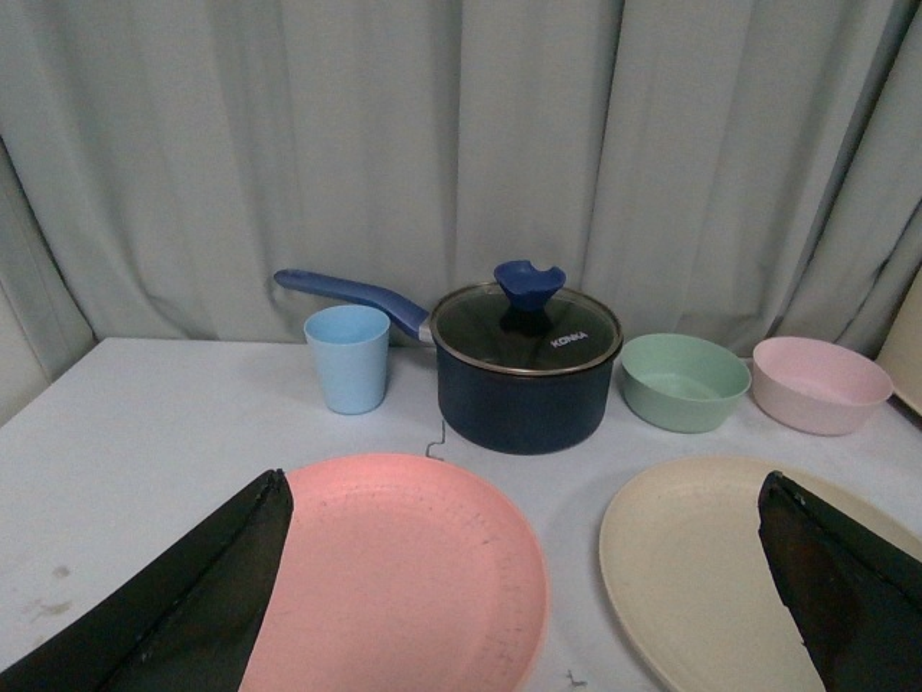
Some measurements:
### Tell me the sideways distance I'd have to cover to line up with the light blue cup. Measure in cm. Roughly is fine. Format: JSON Count right as positive.
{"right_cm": -10}

### sideways move needed to align with the dark blue pot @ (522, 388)? Measure in cm. Roughly is fine. Format: JSON Use signs: + is right.
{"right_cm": 4}

### Approach-axis distance from fingertips to the light blue cup, please. Measure in cm. Roughly is fine. Format: JSON
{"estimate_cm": 35}

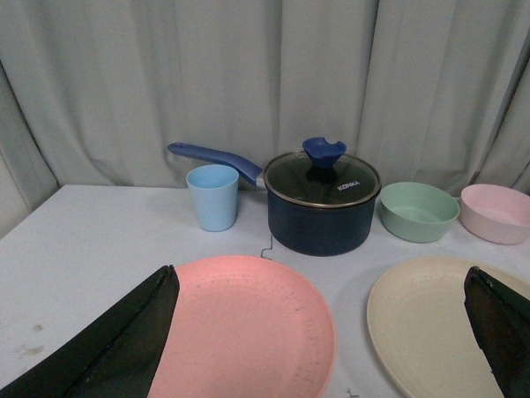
### Tell me the sideways distance I'd have to cover to line up with the pink plate @ (246, 330). Measure in cm. Roughly is fine. Format: JSON Use signs: + is right.
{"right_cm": -5}

### Approach-axis distance from fingertips to the pink plate @ (246, 330), please. Measure in cm. Roughly is fine. Format: JSON
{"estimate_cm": 18}

